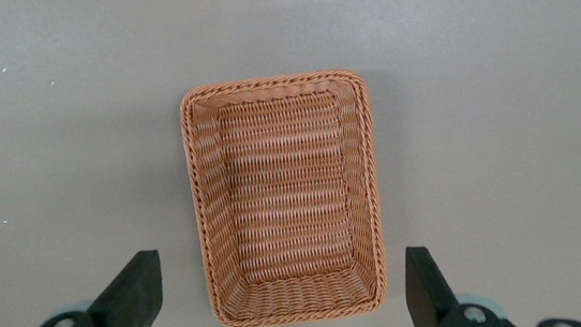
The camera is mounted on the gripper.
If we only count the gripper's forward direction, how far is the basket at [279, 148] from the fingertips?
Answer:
42.5 cm from the fingertips.
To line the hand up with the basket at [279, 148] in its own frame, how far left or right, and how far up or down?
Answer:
You'd move 3.1 cm to the left and 5.2 cm down.
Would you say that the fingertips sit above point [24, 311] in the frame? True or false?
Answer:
True.
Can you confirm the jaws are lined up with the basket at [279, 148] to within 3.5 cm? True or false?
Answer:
false
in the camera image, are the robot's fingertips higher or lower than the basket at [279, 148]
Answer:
The robot's fingertips are lower in the camera image.
